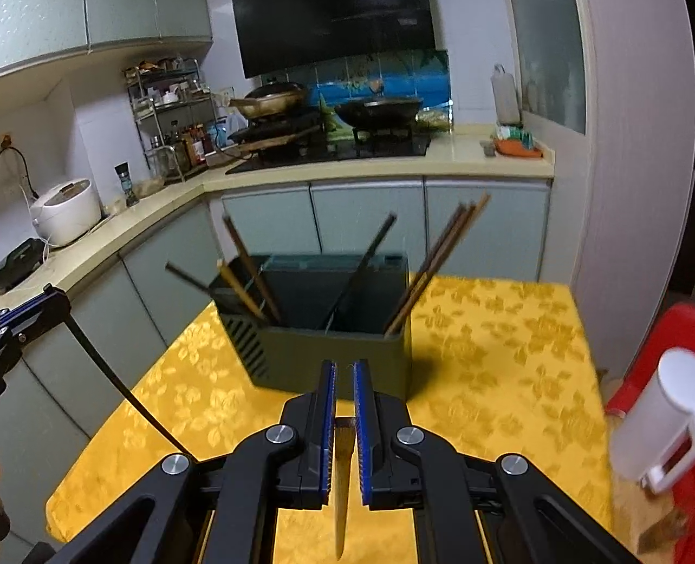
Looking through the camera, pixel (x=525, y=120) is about 104.2 cm away.
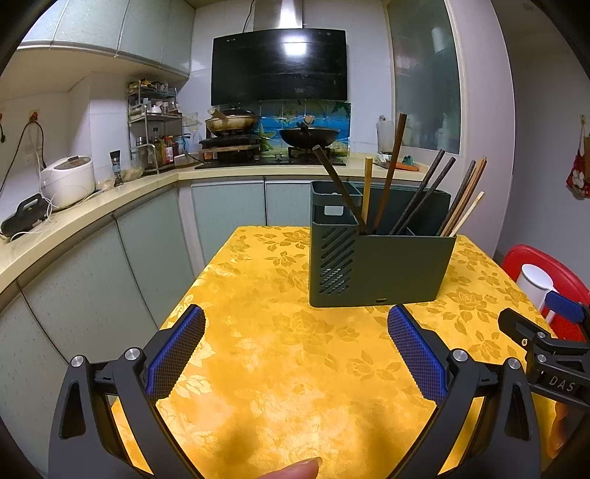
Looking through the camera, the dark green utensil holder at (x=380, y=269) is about 28.1 cm away.
